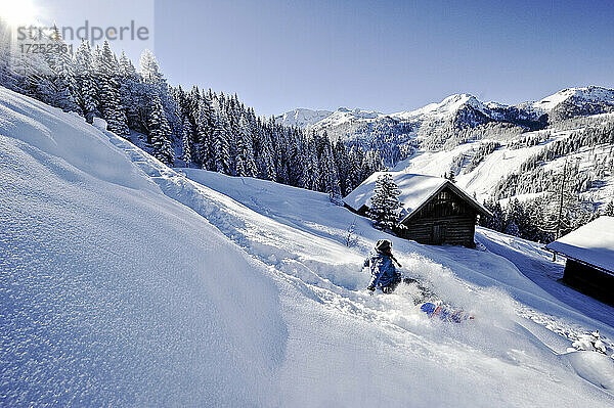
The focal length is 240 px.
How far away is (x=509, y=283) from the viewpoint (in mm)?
10641

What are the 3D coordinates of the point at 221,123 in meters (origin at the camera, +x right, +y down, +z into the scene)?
(-13.52, -12.79, 38.25)

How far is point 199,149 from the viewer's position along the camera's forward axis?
3969cm

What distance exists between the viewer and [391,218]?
1577 cm

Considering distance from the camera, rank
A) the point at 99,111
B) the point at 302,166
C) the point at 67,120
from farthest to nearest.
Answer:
the point at 302,166 > the point at 99,111 > the point at 67,120

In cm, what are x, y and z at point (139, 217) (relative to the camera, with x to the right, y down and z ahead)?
(-250, 20, 361)

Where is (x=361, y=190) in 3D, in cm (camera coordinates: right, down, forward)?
(540, -131, 2384)

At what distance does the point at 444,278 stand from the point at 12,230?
25.4 ft

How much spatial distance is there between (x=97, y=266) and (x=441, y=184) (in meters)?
17.7

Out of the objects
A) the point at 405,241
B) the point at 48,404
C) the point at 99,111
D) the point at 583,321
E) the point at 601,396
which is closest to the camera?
the point at 48,404

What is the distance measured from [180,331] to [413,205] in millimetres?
16166

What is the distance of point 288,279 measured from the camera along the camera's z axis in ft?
14.6

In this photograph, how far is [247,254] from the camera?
16.7 feet

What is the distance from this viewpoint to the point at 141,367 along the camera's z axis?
1716 mm

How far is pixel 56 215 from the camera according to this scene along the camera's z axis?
101 inches

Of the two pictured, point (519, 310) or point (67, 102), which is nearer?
point (519, 310)

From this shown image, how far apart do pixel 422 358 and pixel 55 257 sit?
3853mm

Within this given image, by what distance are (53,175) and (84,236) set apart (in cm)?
156

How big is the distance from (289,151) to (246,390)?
58.6 metres

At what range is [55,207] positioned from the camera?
8.75ft

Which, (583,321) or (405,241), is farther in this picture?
(405,241)

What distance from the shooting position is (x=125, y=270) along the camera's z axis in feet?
7.92
